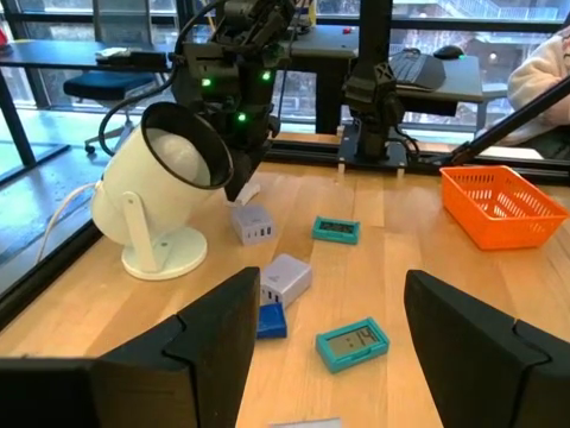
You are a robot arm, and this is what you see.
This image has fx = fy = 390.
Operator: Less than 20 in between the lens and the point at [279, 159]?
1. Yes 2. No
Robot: 2
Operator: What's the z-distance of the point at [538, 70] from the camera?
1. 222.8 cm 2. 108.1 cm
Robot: 2
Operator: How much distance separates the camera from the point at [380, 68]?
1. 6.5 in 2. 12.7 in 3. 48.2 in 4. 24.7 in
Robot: 4
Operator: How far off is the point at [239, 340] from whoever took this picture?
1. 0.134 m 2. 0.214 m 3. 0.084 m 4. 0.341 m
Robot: 3
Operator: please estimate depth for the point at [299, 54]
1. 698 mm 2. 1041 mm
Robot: 2
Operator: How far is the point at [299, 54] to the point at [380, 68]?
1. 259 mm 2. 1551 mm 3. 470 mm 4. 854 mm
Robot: 3
